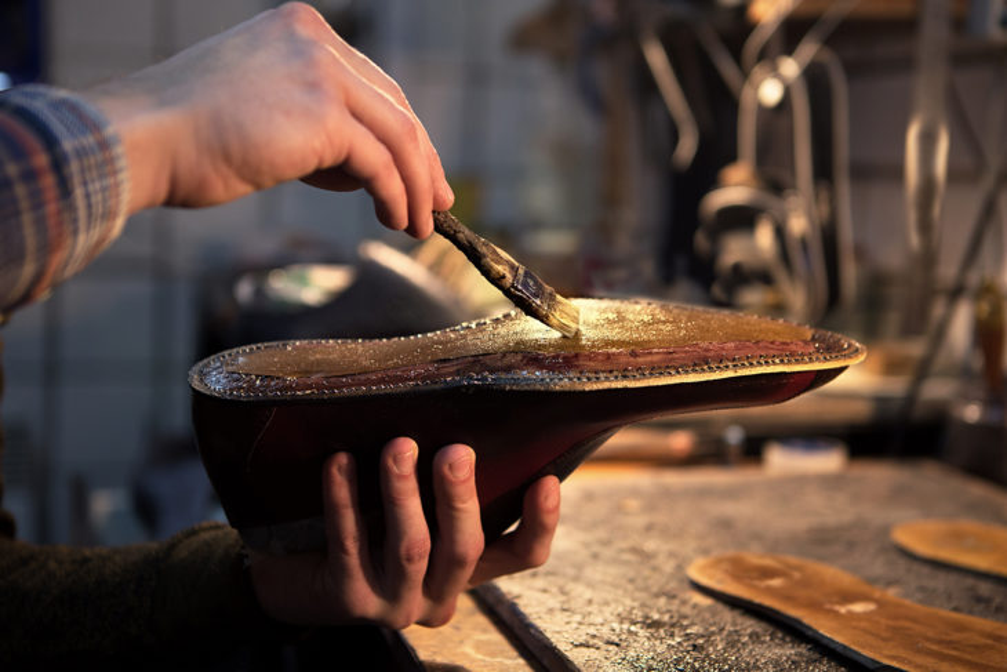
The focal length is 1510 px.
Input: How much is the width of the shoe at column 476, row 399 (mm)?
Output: That'd be about 89 mm.
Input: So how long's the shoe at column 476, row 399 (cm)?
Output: Maybe 28.5 cm.
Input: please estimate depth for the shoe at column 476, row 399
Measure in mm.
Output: Close to 636 mm.
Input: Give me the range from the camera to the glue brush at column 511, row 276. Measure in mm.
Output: It's 672 mm away.
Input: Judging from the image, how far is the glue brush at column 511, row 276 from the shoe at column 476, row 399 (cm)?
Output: ~6.6 cm
